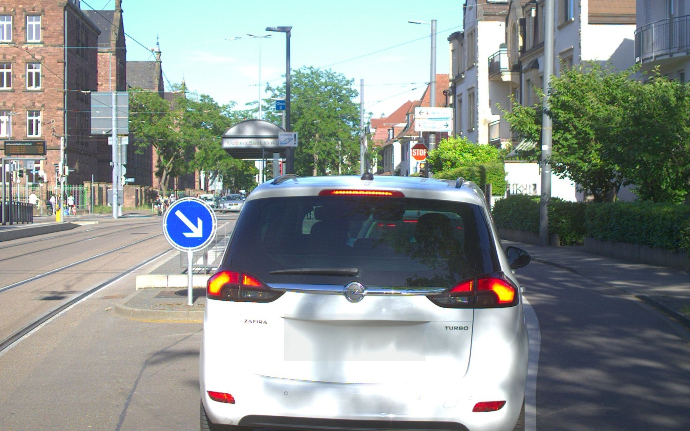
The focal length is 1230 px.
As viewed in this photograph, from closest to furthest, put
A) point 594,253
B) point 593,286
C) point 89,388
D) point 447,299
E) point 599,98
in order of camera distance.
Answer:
point 447,299, point 89,388, point 593,286, point 594,253, point 599,98

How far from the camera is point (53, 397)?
9.20 meters

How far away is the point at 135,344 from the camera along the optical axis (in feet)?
40.7

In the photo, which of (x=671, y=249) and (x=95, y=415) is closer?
(x=95, y=415)

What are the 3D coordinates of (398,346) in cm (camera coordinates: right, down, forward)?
(28, 70, 636)

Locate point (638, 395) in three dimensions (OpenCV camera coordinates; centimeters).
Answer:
(236, 146, 980)

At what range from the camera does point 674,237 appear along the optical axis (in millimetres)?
24650

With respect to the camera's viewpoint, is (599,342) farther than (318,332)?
Yes

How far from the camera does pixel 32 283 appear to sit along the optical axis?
21.0 m

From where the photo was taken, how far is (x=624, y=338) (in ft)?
44.8

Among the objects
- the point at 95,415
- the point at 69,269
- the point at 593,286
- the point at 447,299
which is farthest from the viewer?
the point at 69,269

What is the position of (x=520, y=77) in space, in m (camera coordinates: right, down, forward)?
(9.22, -6.89, 63.69)

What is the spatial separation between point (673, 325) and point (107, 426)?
355 inches

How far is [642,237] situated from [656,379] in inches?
659

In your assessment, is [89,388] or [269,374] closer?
[269,374]

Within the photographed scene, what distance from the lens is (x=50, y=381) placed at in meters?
10.1

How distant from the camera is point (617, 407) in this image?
9241mm

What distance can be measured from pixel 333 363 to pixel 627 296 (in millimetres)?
13967

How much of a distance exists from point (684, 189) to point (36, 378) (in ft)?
70.8

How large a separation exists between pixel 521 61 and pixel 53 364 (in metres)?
57.0

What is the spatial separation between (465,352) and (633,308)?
11.7m

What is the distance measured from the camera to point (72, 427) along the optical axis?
8027 millimetres

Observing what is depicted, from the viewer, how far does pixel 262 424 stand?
618 centimetres
